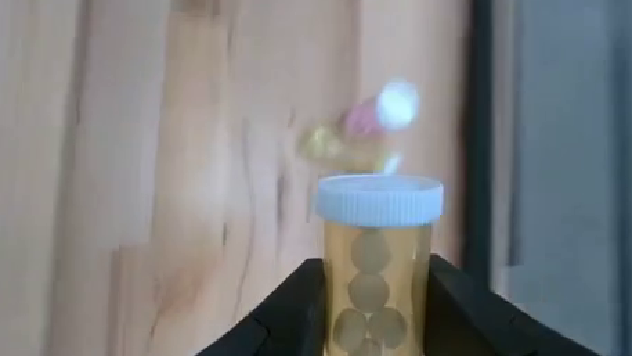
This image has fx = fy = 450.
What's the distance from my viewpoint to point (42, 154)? Somewhere near 21 centimeters.
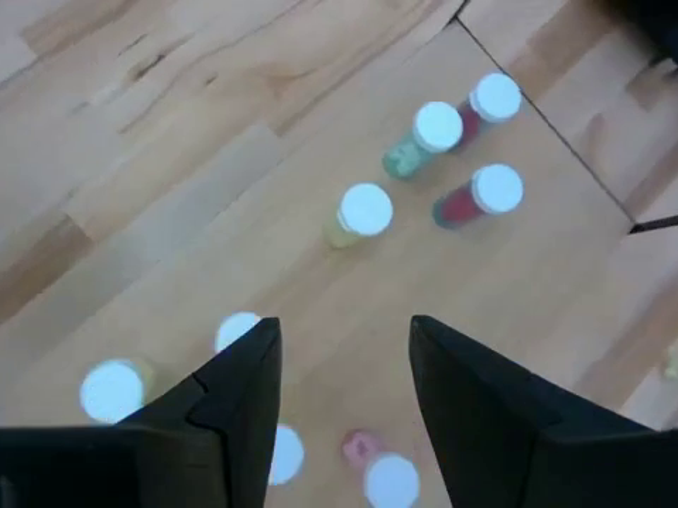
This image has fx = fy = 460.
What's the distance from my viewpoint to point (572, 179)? Somewhere near 34 centimeters.
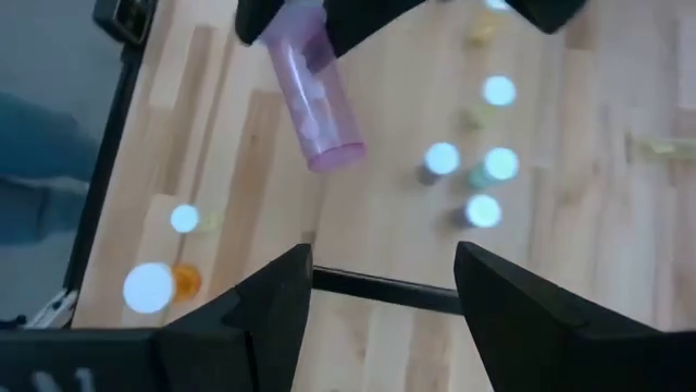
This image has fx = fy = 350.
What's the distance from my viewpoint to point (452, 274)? Somewhere near 33 centimeters.
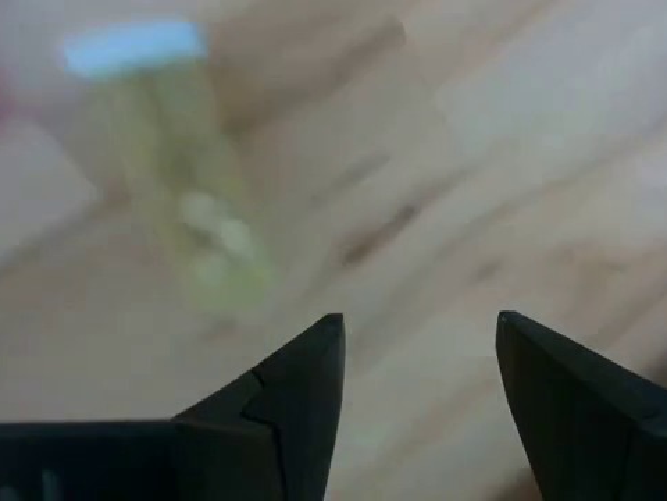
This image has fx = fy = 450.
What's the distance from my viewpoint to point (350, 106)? Somewhere near 13 centimeters.
